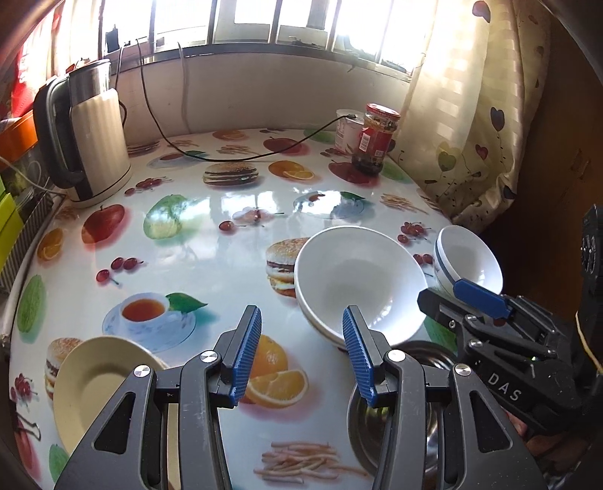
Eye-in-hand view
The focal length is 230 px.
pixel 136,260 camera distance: 0.22 m
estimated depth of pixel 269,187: 0.35 m
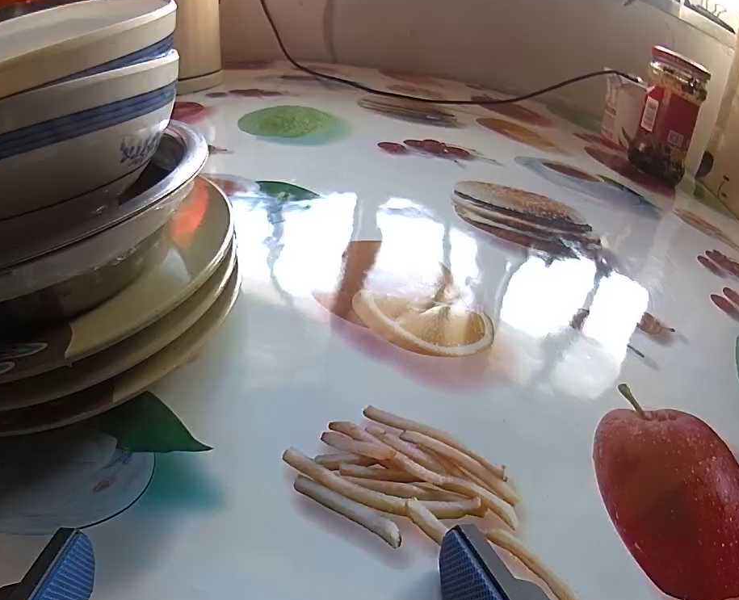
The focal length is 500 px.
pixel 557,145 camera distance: 0.44 m
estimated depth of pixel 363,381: 0.16 m
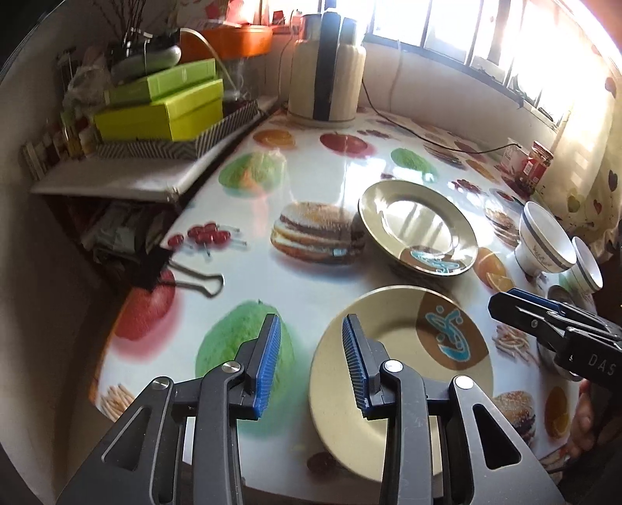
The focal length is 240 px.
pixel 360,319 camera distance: 0.17 m
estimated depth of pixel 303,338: 0.17 m
